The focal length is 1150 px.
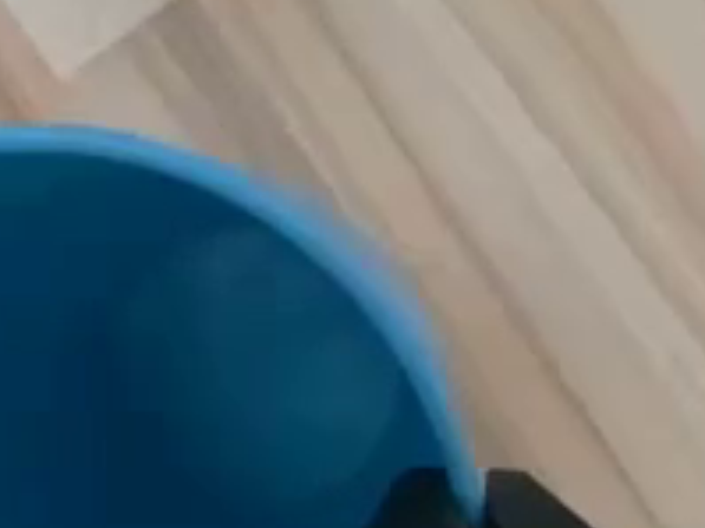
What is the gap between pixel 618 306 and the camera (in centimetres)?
31.5

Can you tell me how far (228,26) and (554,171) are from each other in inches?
3.95

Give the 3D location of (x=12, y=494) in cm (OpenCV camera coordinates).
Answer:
(-4.6, 3.1, 15.5)

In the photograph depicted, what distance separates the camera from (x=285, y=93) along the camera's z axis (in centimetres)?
32.6

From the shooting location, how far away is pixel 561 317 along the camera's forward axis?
316 millimetres

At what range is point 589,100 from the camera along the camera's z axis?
31.8 cm

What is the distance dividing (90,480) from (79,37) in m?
0.19

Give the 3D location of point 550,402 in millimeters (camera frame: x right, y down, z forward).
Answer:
(55, 38, 315)

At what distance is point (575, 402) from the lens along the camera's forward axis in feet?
1.03

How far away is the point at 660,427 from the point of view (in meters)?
0.31

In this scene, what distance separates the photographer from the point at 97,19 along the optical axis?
332mm

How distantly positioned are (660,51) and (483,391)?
106 millimetres

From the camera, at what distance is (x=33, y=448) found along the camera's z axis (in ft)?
0.53

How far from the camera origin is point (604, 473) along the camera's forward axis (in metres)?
0.31

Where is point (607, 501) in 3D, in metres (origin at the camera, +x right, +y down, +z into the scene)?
(0.071, 0.066, 0.313)
